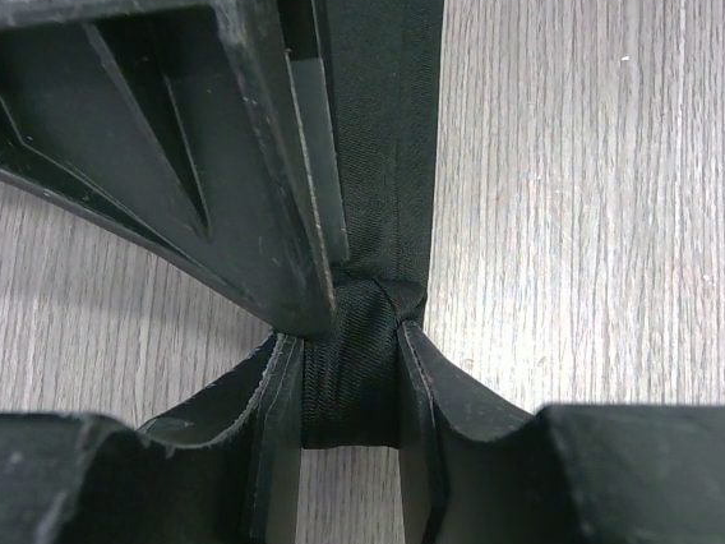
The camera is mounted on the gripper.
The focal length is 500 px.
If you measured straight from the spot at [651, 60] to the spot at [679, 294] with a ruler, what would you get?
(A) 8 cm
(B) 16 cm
A
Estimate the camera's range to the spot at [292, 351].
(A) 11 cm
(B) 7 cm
A
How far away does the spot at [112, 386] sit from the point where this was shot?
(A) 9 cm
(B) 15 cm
B
